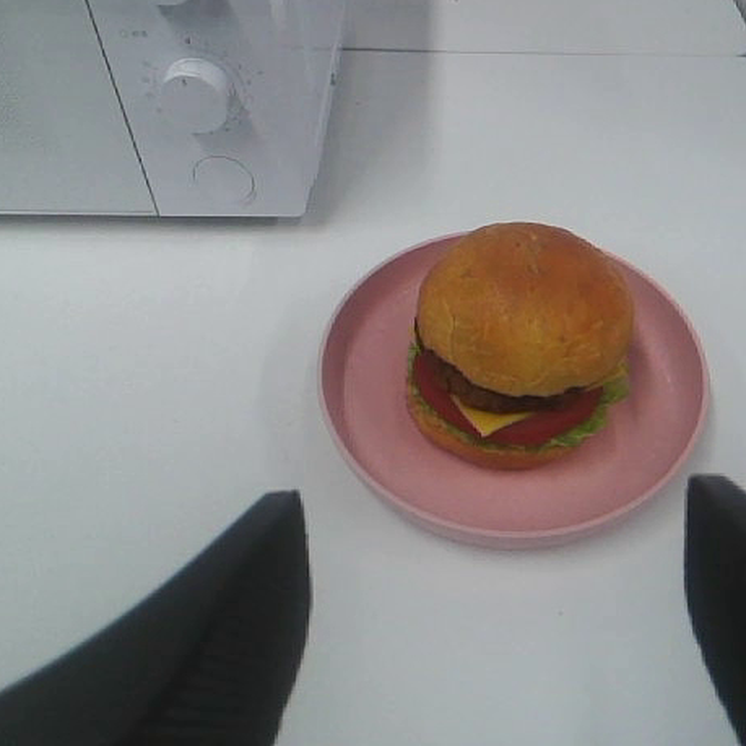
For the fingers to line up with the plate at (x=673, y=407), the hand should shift 10.1 centimetres to the right.
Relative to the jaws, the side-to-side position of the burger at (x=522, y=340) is 1.6 centimetres to the right.
